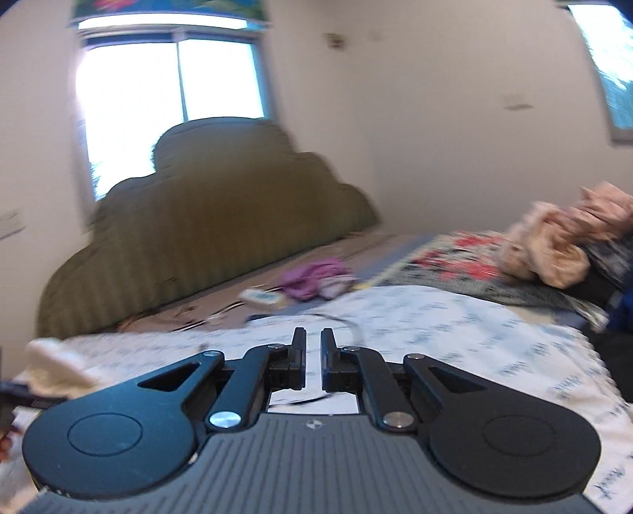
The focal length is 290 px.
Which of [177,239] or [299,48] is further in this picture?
[299,48]

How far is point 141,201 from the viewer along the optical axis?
1019 mm

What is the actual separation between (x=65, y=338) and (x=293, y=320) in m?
0.912

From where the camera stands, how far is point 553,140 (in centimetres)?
111.7

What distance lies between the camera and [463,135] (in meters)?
1.507

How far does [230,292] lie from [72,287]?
69.9 cm

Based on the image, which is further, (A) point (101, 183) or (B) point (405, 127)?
(B) point (405, 127)

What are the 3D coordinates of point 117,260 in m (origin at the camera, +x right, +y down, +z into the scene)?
(-0.759, -0.019, 0.959)

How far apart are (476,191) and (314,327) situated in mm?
1483

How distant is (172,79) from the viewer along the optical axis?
116.2 cm

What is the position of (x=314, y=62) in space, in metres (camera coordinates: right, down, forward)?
(0.003, -1.443, 1.732)

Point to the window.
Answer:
(170, 91)

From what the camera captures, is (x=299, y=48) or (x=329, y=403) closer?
(x=329, y=403)

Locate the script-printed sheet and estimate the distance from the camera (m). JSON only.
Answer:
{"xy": [455, 328], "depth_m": 0.390}

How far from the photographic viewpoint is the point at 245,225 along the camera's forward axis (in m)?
1.351

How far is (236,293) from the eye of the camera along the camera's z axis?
4.008 feet

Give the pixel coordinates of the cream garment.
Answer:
[55,366]

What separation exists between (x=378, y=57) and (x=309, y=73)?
52.0 centimetres

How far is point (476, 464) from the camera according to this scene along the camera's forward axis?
39 millimetres

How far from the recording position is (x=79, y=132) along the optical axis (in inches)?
33.38
